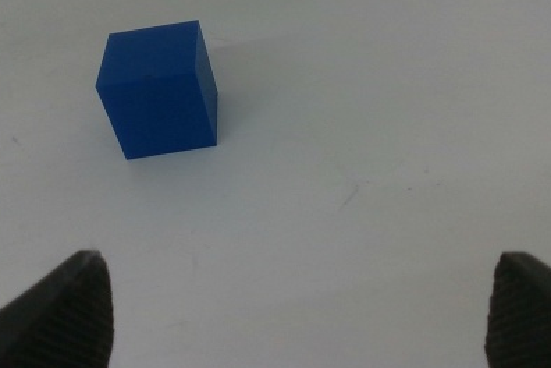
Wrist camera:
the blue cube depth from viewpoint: 31.5 cm.
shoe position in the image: No shoe in this image.
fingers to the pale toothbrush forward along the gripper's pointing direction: Not in frame.
